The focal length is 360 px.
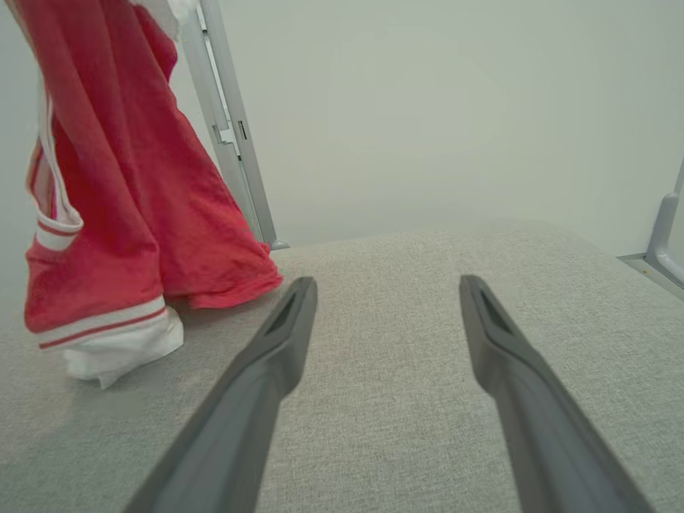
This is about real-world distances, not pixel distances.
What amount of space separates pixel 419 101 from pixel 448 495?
684 mm

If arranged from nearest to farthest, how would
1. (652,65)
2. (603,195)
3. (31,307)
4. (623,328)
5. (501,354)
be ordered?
(501,354) → (31,307) → (623,328) → (652,65) → (603,195)

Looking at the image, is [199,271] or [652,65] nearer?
[199,271]

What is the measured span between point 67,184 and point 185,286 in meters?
0.114

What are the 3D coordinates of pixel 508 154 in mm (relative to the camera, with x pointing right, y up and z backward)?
(363, 222, -754)

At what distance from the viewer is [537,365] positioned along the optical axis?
7.2 cm

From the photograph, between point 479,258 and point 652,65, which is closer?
point 479,258

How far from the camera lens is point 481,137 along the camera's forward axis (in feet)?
2.422

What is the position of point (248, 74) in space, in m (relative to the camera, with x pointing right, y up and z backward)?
(-0.173, 0.339, -0.686)

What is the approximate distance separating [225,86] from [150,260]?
20.71 inches

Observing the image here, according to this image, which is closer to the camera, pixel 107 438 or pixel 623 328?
pixel 107 438

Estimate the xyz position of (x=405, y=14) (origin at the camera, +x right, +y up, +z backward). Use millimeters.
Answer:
(115, 438, -640)

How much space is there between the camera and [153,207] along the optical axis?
11.75 inches

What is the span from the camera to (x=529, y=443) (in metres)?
0.060

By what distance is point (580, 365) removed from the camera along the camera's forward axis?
0.251 metres

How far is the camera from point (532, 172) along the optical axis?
77.1 centimetres

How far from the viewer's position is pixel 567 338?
0.904 ft

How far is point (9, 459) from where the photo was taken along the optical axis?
0.250 meters

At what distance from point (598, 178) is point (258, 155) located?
2.498ft

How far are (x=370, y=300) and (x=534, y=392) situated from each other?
0.287 m

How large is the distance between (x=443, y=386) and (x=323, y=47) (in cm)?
64.2

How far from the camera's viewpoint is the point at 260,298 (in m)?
0.377

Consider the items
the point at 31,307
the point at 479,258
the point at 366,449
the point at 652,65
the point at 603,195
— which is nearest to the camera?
the point at 366,449
